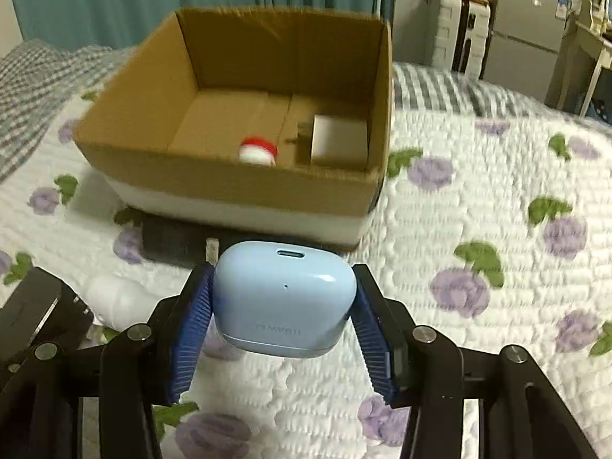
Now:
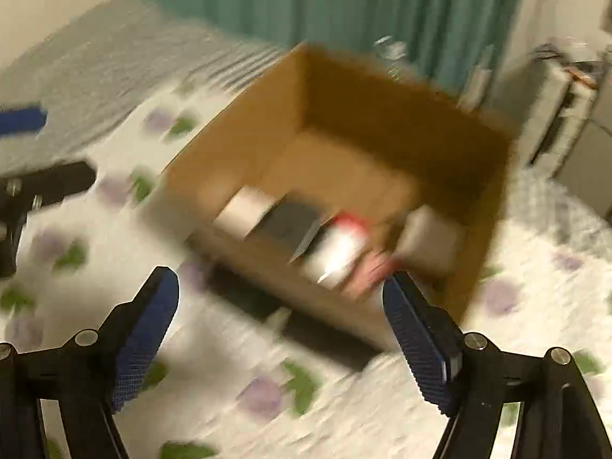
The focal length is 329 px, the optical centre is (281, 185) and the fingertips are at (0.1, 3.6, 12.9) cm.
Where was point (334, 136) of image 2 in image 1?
[230, 89]
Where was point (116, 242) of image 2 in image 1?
[54, 243]
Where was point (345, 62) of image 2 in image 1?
[215, 11]
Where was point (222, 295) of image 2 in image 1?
[159, 252]
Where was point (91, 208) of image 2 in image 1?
[26, 223]
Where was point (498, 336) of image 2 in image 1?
[443, 208]
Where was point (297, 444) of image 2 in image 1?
[275, 376]
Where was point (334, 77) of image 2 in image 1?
[211, 25]
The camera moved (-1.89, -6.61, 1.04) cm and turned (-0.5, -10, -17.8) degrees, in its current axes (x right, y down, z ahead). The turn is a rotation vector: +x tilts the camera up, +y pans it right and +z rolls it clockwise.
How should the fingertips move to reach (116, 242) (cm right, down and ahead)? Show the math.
In image 1: (54, 243)
Lens distortion: too large to triangulate
Depth ≈ 28.9 cm
Right of the camera ≈ -16.2 cm
Down from the camera ≈ 5.6 cm
From the fingertips = (right, down, depth) - fingertips = (-16.2, 5.6, 28.9) - (0.1, 3.6, 12.9) = (-16.3, 2.0, 16.0) cm
Between the fingers? no
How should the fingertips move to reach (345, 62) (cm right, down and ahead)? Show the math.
In image 1: (215, 11)
Lens distortion: too large to triangulate
Depth ≈ 28.3 cm
Right of the camera ≈ 5.8 cm
Down from the camera ≈ -11.3 cm
From the fingertips = (right, down, depth) - fingertips = (5.8, -11.3, 28.3) - (0.1, 3.6, 12.9) = (5.7, -14.9, 15.4) cm
Between the fingers? no
